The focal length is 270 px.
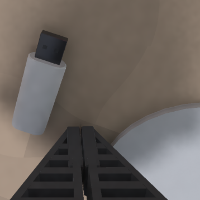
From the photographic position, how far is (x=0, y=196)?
0.591ft

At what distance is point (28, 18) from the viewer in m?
0.12

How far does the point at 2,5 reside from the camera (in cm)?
11.5

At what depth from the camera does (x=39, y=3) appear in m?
0.11
